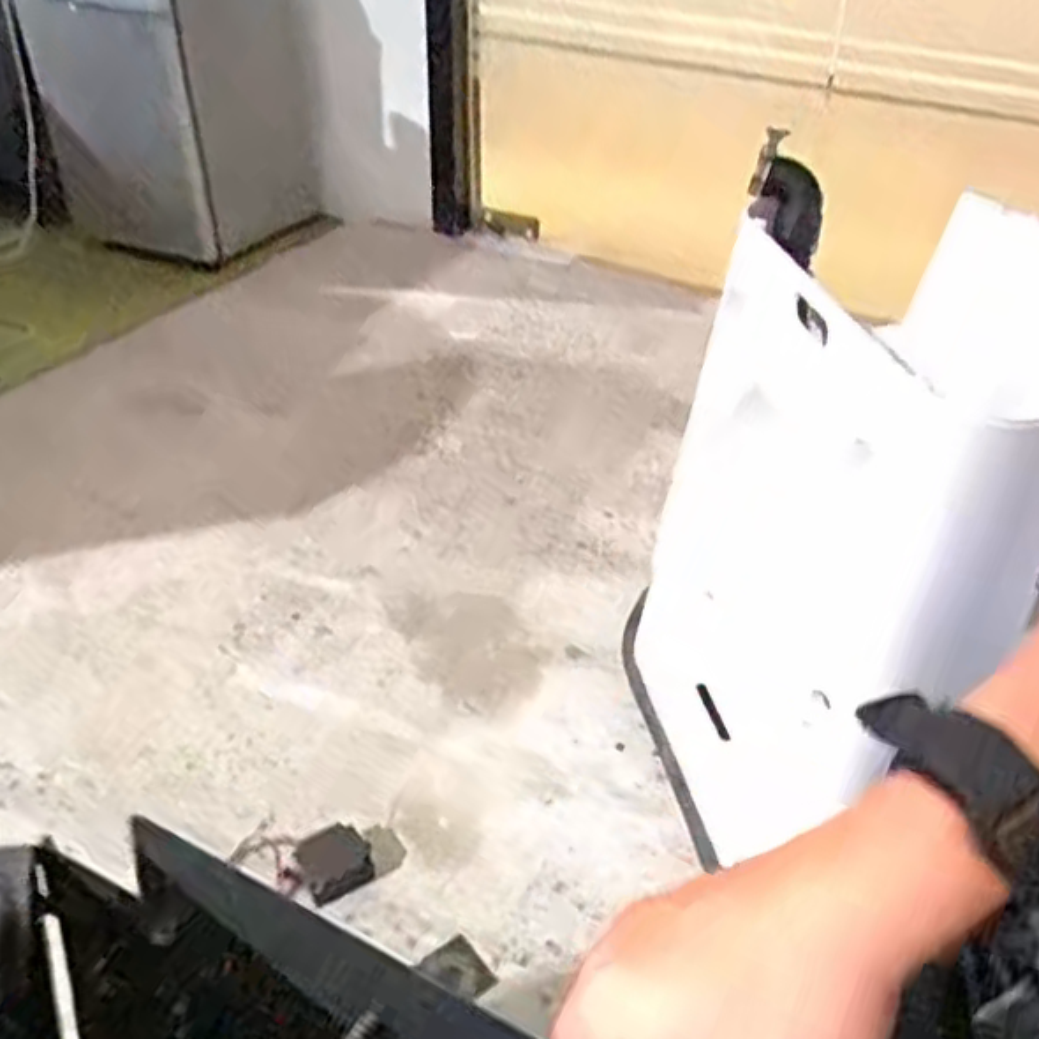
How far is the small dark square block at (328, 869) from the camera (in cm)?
94.4
